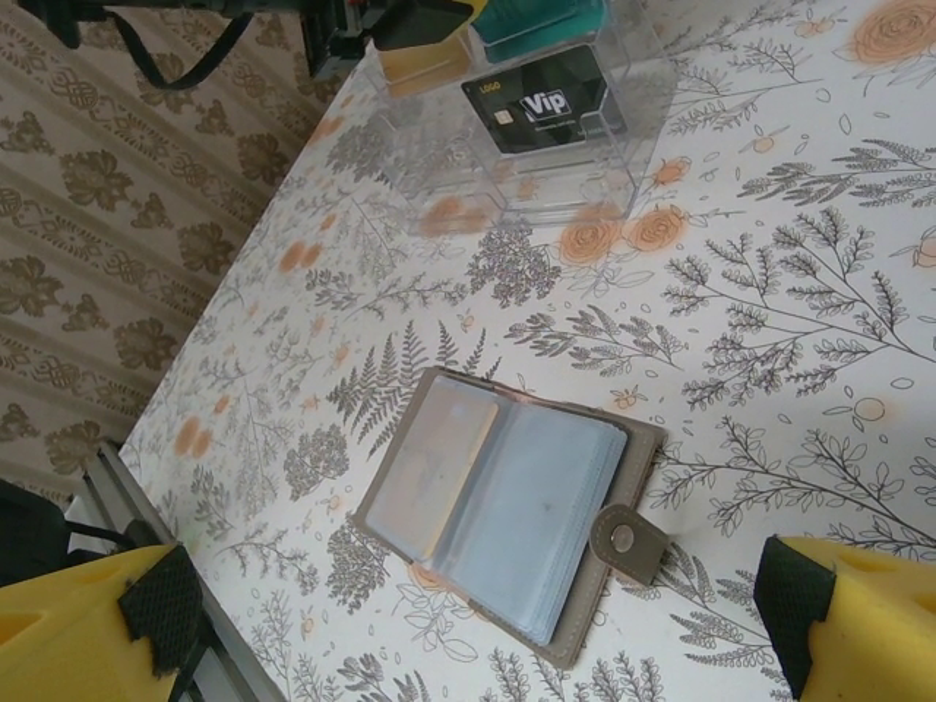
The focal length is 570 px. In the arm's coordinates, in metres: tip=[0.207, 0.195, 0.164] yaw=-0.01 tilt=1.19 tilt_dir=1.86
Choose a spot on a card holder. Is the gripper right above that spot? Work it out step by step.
Card holder: at (505, 505)
Spot straight below the gripper: (752, 670)
Offset right in the picture ≈ -0.087 m
Offset up in the picture ≈ 0.077 m
Picture right, in the arm's axes = (cos(yaw), sin(yaw)) = (cos(-0.01), sin(-0.01)) = (1.000, -0.010)
Picture up, in the arm's axes = (-sin(yaw), cos(yaw)) = (0.010, 1.000)
Move = offset right × picture right + offset up × picture up = -0.087 × (1.000, -0.010) + 0.077 × (0.010, 1.000) = (-0.086, 0.078) m
Target = tip + move = (0.207, 0.195) + (-0.086, 0.078) = (0.121, 0.273) m
Length of the move = √((-0.086)² + 0.078²) = 0.116 m
Lined up (within 0.02 m)? 0.116 ≥ 0.02, so no
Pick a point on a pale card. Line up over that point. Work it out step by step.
Pale card: at (432, 468)
Spot straight below the gripper: (752, 670)
Offset right in the picture ≈ -0.131 m
Offset up in the picture ≈ 0.109 m
Picture right, in the arm's axes = (cos(yaw), sin(yaw)) = (cos(-0.01), sin(-0.01)) = (1.000, -0.010)
Picture up, in the arm's axes = (-sin(yaw), cos(yaw)) = (0.010, 1.000)
Move = offset right × picture right + offset up × picture up = -0.131 × (1.000, -0.010) + 0.109 × (0.010, 1.000) = (-0.130, 0.110) m
Target = tip + move = (0.207, 0.195) + (-0.130, 0.110) = (0.077, 0.305) m
Length of the move = √((-0.130)² + 0.110²) = 0.170 m
Lined up to begin with (within 0.02 m)? 0.170 ≥ 0.02, so no
